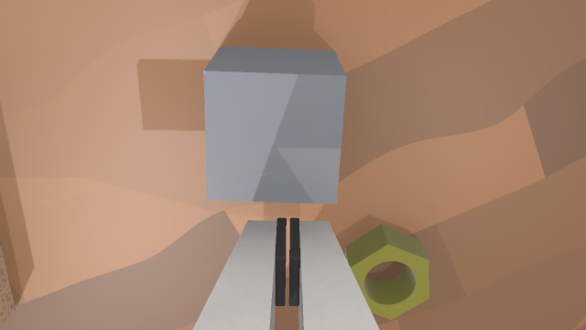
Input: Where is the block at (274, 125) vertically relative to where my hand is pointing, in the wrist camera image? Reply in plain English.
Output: Aligning the fingers with the block at (274, 125), as seen in the wrist camera, takes a vertical move of 1.2 inches up.
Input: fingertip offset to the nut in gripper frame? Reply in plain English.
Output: The displacement from the fingertips to the nut in the end-effector frame is 1.1 inches right, 0.8 inches down and 0.4 inches forward.
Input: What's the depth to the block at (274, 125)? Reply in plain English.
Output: In camera coordinates, the block at (274, 125) has a depth of 3.9 inches.
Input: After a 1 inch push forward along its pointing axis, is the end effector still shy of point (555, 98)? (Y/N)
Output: N
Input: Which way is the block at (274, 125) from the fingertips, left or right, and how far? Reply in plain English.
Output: The lateral shift required before the jaws line up with the block at (274, 125) is 0.1 inches left.
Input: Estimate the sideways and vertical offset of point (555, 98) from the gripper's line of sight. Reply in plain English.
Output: For a straight-on approach to point (555, 98), shift the end effector 2.5 inches right and 1.1 inches up.
